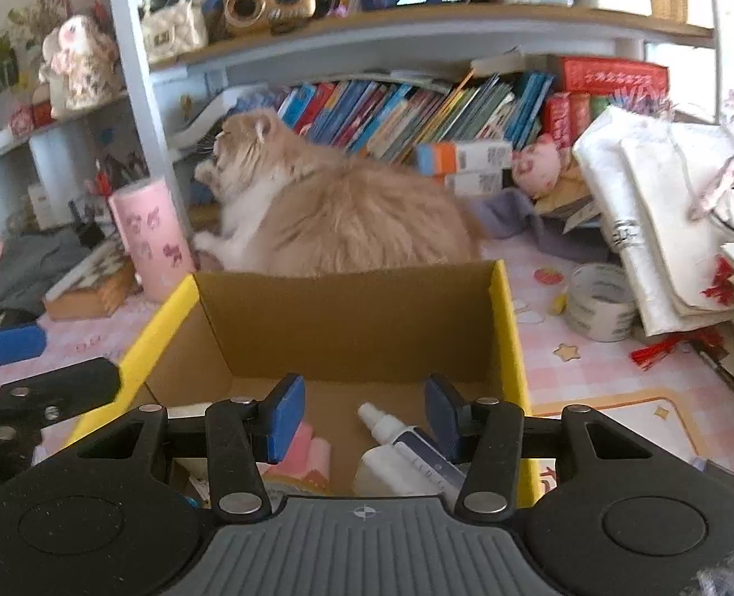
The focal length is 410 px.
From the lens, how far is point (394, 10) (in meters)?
0.465

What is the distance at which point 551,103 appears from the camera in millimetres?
555

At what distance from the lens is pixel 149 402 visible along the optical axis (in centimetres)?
25.0

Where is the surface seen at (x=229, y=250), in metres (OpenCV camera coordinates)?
(-0.187, -0.063, 0.544)

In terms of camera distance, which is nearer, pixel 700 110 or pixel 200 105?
pixel 700 110

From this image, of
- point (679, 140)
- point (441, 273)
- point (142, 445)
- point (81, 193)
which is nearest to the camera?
point (142, 445)

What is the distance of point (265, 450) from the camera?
0.311ft

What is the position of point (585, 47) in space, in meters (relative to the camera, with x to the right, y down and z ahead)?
(0.434, -0.488, 0.629)

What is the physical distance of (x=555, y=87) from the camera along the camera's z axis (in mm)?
562

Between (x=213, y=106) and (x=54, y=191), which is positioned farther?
(x=54, y=191)

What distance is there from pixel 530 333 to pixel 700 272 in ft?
0.647

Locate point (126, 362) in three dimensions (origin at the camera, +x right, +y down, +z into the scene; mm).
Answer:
(-152, 42, 231)

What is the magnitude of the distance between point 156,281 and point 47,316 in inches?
10.10

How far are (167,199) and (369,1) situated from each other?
0.391m

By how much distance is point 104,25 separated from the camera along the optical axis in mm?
533

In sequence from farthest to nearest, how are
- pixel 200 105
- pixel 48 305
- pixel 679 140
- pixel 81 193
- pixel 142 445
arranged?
1. pixel 81 193
2. pixel 200 105
3. pixel 48 305
4. pixel 679 140
5. pixel 142 445

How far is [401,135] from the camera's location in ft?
2.041

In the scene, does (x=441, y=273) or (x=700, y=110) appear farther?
(x=700, y=110)

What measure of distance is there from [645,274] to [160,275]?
57.4 cm

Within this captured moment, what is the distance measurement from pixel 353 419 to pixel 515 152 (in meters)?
0.472

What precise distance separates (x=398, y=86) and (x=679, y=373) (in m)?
0.541

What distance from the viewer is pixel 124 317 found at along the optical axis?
1.698 ft

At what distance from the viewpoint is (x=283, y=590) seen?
0.040 m
